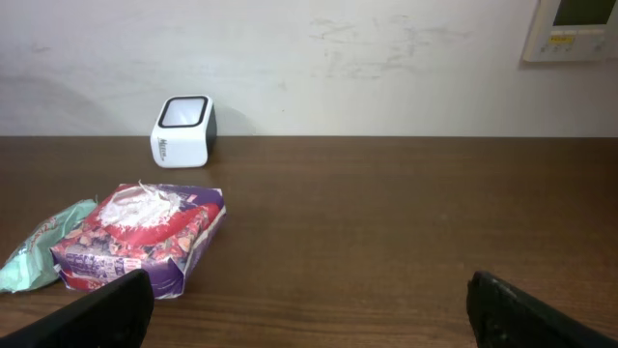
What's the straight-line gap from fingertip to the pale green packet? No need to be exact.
321 mm
